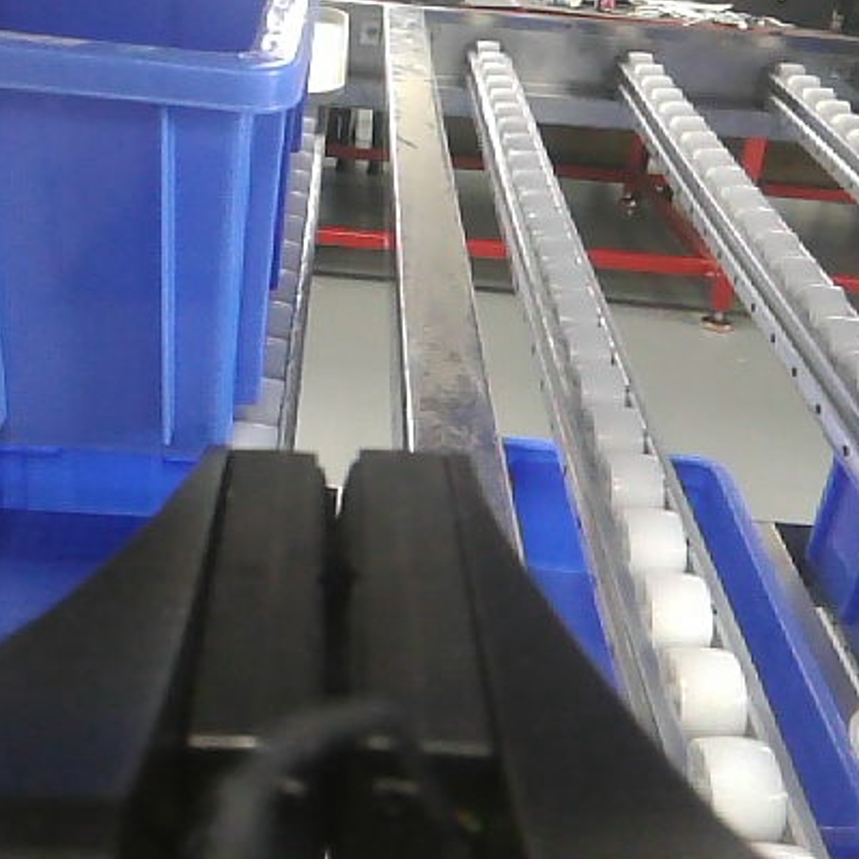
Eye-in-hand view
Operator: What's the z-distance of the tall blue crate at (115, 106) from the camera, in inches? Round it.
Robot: About 13 in
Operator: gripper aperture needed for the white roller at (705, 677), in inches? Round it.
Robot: About 1 in
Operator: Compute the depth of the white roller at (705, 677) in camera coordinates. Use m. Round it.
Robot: About 0.37 m
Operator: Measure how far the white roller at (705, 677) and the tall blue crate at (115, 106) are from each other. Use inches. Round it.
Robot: About 11 in
